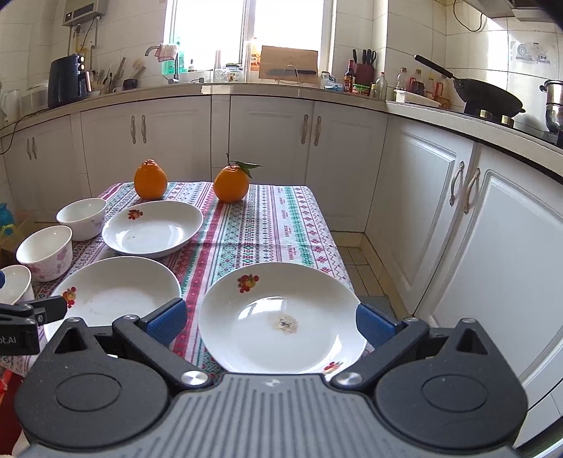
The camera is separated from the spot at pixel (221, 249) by 17 inches.
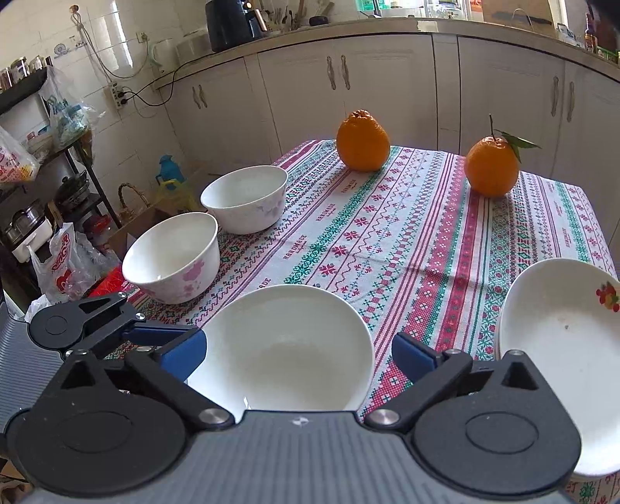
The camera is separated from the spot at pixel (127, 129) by 54 inches.
